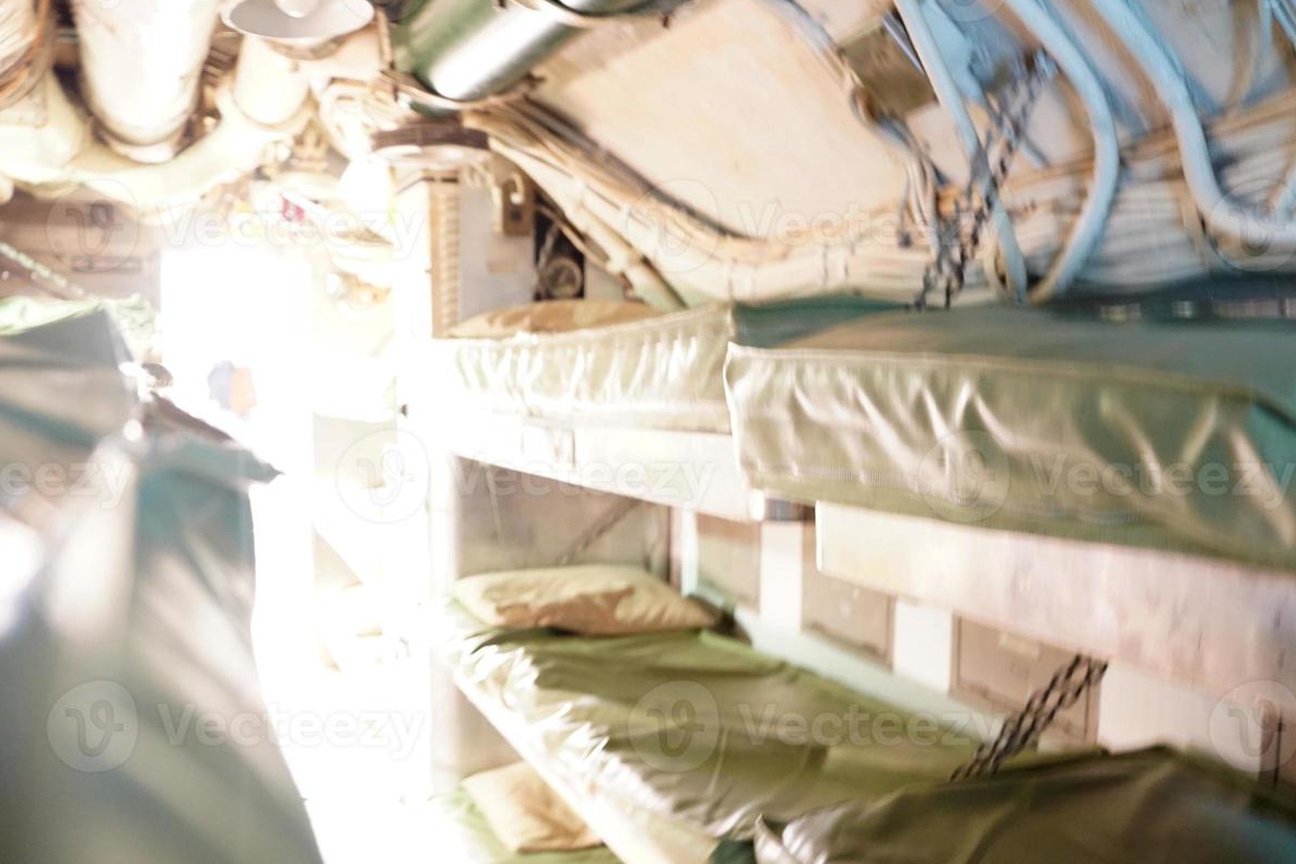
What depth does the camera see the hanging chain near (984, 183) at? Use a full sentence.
The hanging chain near (984, 183) lies at roughly 1.57 m from the camera.
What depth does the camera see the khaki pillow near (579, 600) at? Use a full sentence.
The khaki pillow near (579, 600) lies at roughly 2.51 m from the camera.
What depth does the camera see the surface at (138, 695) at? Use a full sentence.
The surface at (138, 695) lies at roughly 0.96 m from the camera.
